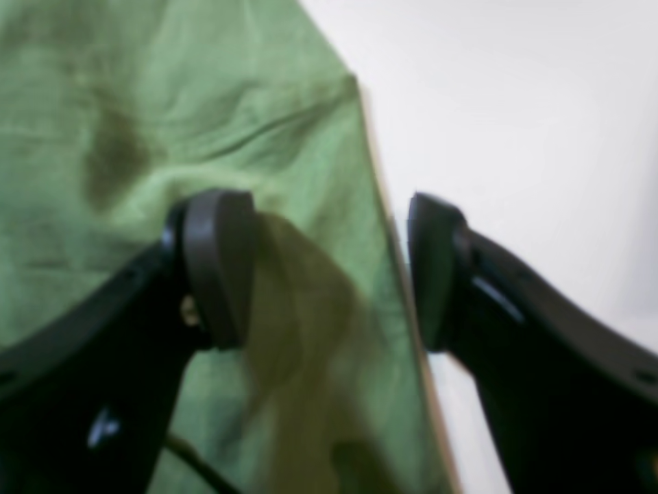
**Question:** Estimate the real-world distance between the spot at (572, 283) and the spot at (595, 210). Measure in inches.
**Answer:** 0.9

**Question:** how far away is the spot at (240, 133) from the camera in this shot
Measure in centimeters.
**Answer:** 11.6

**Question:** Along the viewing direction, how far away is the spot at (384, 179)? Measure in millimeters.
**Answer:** 114

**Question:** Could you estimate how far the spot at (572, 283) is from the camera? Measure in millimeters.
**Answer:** 107

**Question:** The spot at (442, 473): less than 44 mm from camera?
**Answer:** no

